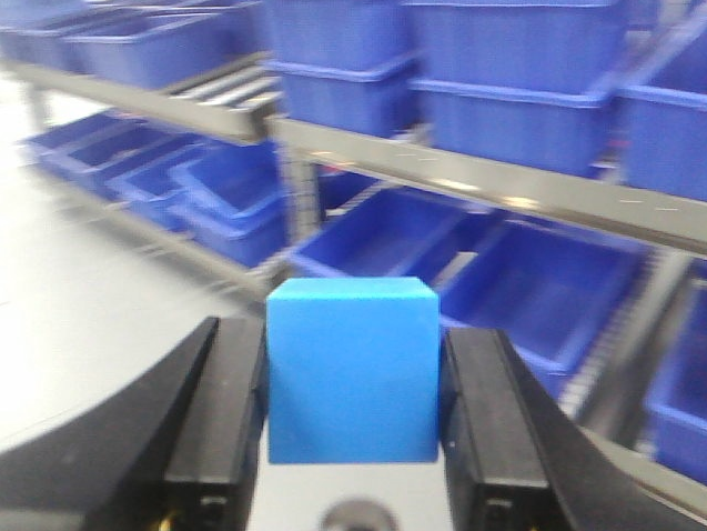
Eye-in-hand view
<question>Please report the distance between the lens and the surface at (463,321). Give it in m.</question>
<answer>approximately 1.39 meters</answer>
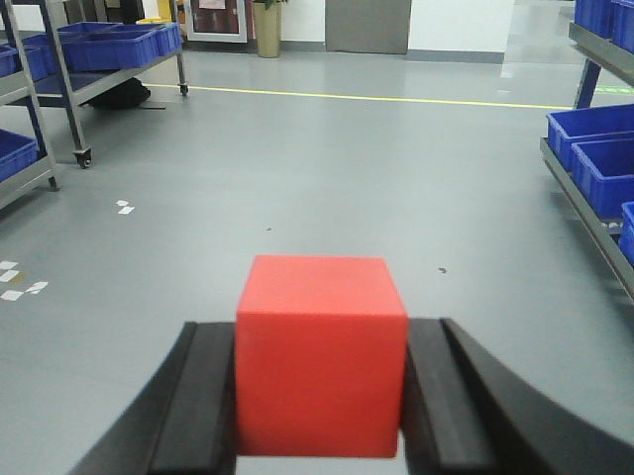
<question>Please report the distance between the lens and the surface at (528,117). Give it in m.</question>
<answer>approximately 3.29 meters</answer>
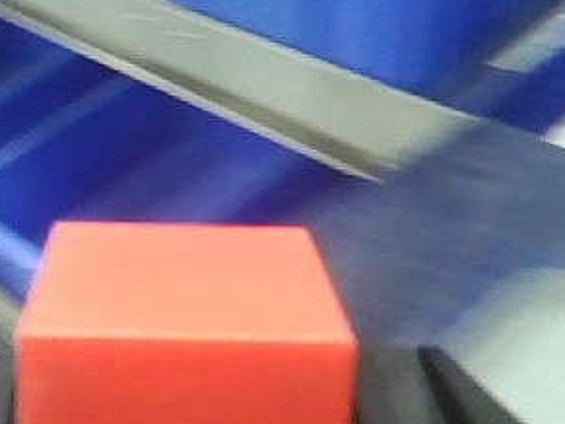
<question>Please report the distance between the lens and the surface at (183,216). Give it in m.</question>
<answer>approximately 1.38 meters</answer>
